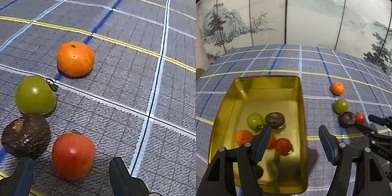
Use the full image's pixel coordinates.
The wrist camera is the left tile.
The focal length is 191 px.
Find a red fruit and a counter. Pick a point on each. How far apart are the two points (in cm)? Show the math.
Red fruit: pixel (73, 155), depth ≈ 12.5 cm
Counter: pixel (180, 87), depth ≈ 19.8 cm
Gap across the image ≈ 14.1 cm
Depth gap = 19.8 - 12.5 = 7.3 cm
Distance = √(gap across the image² + depth gap²) = √(14.1² + 7.3²) = 15.9 cm
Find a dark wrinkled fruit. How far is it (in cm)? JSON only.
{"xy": [26, 136], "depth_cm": 13.3}
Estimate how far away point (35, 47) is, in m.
0.241
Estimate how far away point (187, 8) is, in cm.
36.0
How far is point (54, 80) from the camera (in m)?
0.202
